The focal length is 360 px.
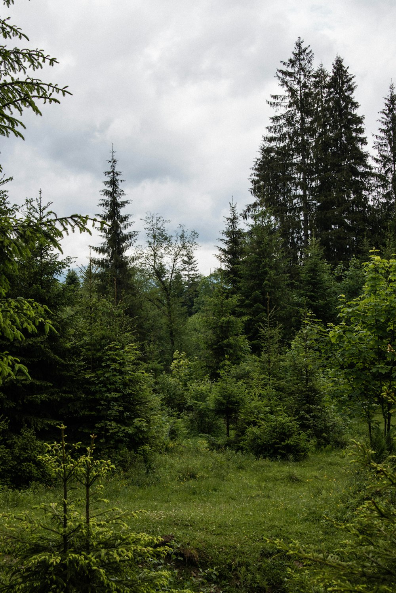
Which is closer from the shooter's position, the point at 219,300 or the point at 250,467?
the point at 250,467

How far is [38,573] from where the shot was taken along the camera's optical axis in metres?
2.79

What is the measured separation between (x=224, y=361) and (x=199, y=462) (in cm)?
637

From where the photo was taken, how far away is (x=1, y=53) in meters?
4.46

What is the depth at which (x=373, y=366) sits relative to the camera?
822 centimetres

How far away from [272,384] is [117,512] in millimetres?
9114

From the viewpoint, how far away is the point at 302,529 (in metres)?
6.41

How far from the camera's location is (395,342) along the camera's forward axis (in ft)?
25.7

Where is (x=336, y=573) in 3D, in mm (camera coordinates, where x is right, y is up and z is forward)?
(949, -1899, 2484)

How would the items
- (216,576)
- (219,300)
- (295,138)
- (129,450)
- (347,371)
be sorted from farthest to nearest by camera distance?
1. (295,138)
2. (219,300)
3. (129,450)
4. (347,371)
5. (216,576)

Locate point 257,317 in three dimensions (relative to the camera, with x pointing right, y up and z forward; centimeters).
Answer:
(356, -123, 2158)

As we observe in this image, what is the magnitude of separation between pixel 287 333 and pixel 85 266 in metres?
13.1

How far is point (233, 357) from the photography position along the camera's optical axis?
58.0 ft

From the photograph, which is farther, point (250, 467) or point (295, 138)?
point (295, 138)

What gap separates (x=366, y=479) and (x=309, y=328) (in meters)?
5.33

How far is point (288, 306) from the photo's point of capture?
2253 cm

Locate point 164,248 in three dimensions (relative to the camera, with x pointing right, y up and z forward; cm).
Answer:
(-287, 418, 3156)

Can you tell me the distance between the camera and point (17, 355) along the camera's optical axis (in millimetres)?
10211

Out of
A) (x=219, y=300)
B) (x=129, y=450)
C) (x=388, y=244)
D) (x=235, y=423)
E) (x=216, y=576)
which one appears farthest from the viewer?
(x=388, y=244)

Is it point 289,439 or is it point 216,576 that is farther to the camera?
point 289,439

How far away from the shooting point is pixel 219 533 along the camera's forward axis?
6395mm

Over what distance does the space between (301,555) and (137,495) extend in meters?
7.22

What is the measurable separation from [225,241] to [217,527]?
72.3 ft
